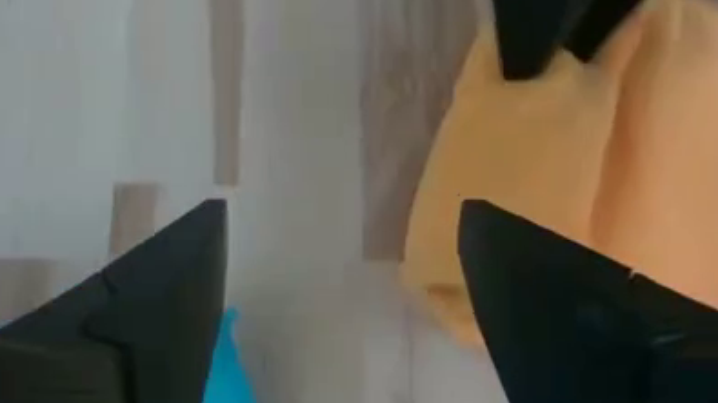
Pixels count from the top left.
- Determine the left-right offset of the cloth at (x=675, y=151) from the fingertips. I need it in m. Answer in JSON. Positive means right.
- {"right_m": 0.132}
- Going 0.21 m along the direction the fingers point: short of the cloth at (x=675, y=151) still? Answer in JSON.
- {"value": false}
